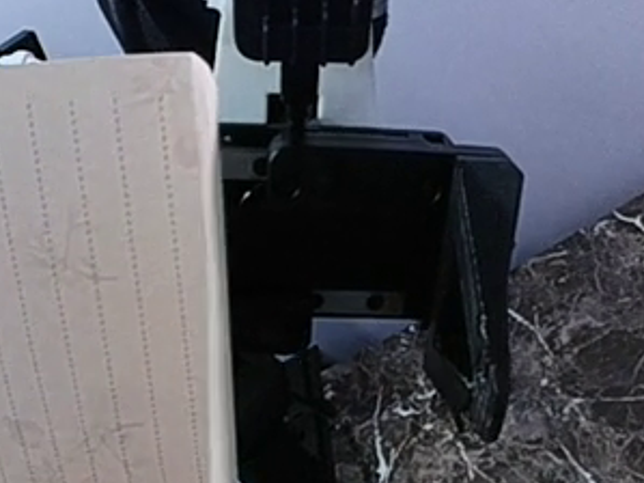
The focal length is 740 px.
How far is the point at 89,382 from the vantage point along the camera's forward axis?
0.136 metres

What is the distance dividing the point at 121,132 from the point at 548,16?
67.6 cm

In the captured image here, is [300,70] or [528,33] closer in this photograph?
[300,70]

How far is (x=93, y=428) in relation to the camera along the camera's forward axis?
14.1 cm

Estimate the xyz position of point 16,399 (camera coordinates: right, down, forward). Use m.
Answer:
(-0.061, 0.032, 0.137)

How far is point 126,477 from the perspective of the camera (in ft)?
0.479

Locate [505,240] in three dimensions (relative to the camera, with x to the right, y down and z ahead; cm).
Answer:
(4.6, 0.0, 18.3)

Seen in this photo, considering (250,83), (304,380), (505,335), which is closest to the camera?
(505,335)

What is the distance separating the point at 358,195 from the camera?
0.210m

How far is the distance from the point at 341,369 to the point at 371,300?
21.22 inches

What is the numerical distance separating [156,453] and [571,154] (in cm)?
69.4

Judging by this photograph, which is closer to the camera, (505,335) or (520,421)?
(505,335)

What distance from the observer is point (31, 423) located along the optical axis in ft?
0.458

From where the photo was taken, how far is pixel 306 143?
7.99 inches

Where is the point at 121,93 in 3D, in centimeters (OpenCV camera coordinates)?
(-3.2, -2.4, 11.4)

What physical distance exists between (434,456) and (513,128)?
34.7cm

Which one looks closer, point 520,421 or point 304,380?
point 520,421

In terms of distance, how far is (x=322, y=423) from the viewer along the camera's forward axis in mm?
686

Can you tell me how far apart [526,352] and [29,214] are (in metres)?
0.565

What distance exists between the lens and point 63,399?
137mm

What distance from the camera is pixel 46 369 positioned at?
0.135m

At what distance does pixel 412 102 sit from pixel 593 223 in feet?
0.739

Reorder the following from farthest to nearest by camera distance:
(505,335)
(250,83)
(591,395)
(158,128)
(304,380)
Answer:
1. (304,380)
2. (591,395)
3. (250,83)
4. (505,335)
5. (158,128)
